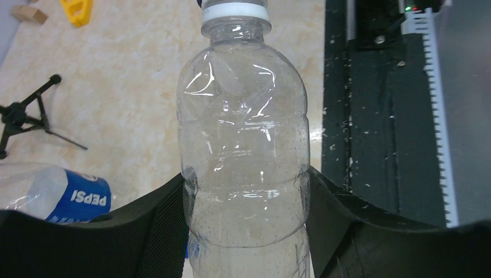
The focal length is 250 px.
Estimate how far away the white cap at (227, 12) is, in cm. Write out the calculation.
Real size ≈ 2.8 cm
Edge pixels: (202, 13), (267, 11)
Size in the image = √((267 − 202)² + (13 − 11)²) = 65 px
Distance from the camera = focal length × real size ÷ size in the image = 250 × 2.8 ÷ 65 = 10.8 cm
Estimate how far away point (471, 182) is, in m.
0.322
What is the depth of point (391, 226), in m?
0.063
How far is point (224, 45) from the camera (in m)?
0.104
